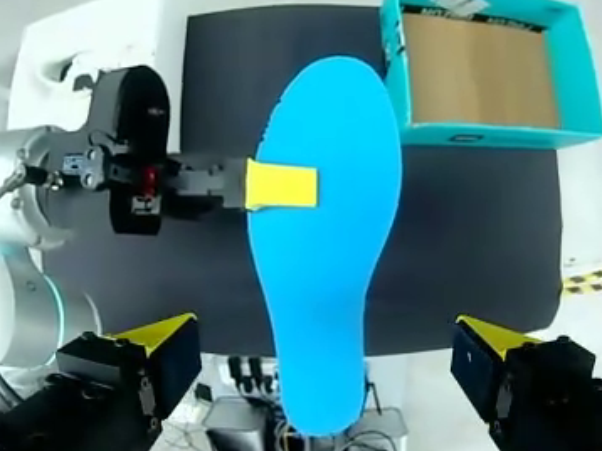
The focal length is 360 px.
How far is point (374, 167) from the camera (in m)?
0.21
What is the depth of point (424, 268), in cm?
65.2
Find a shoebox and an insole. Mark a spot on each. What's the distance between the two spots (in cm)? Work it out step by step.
Shoebox: pixel (486, 71), depth ≈ 66.1 cm
Insole: pixel (323, 238), depth ≈ 20.9 cm
Gap across the image ≈ 43.8 cm
Depth gap = 66.1 − 20.9 = 45.2 cm
Total distance = √(gap across the image² + depth gap²) = √(43.8² + 45.2²) = 62.9 cm
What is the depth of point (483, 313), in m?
0.65
